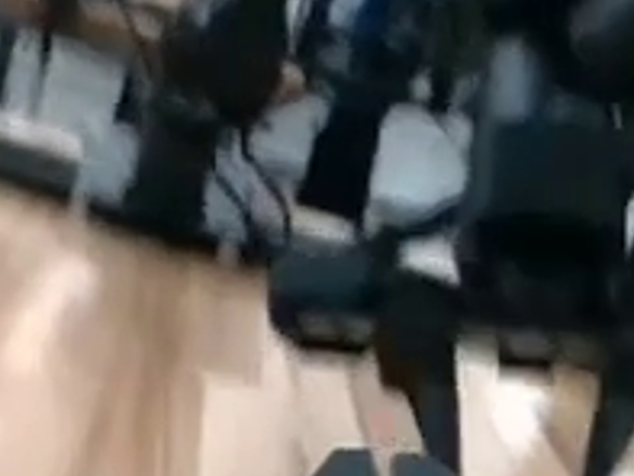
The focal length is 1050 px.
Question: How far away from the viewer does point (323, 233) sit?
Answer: Roughly 838 millimeters.

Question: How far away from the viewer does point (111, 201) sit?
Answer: Roughly 740 millimeters.

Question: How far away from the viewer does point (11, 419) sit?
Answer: Roughly 453 millimeters.

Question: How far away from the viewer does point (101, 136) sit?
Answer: Roughly 825 millimeters.

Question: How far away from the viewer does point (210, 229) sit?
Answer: Roughly 756 millimeters.

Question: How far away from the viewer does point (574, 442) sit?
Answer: Roughly 661 millimeters.

